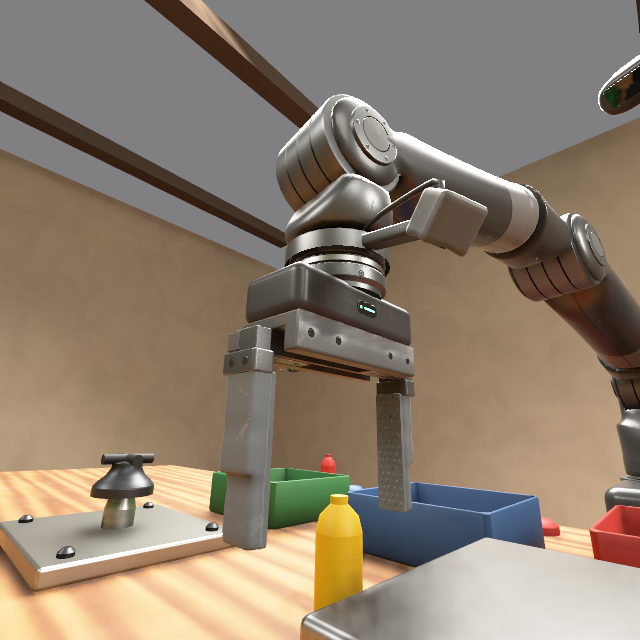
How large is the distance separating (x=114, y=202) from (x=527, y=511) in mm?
4443

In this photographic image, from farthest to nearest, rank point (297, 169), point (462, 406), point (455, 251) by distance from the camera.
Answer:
point (462, 406), point (297, 169), point (455, 251)

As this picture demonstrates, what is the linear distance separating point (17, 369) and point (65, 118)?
2.033m

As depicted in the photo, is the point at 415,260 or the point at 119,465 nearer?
the point at 119,465

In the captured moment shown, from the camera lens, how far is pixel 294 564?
11.98 inches

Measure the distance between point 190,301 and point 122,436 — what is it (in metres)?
1.579

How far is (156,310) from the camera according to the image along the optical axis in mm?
3951

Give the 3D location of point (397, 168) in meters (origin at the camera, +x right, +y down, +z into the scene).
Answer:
(0.054, -0.106, 0.256)

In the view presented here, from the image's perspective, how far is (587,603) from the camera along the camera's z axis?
0.397 ft

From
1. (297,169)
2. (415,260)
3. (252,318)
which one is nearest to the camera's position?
(252,318)

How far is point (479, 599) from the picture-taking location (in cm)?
12.2

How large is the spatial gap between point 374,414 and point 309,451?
3.237 ft

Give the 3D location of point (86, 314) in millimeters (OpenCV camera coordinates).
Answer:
(-2197, -52, 3453)

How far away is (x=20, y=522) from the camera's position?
0.356 meters

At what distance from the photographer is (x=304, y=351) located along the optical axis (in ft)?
0.587

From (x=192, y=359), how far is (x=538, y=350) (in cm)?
339.8

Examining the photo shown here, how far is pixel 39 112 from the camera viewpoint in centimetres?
270.0

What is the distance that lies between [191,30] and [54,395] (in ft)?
9.745

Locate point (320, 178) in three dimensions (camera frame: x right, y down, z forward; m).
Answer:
(0.000, -0.093, 0.241)

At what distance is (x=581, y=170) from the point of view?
2.919 meters

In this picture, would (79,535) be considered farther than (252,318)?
Yes

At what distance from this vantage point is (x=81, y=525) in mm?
354

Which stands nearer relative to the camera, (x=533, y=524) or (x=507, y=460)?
(x=533, y=524)
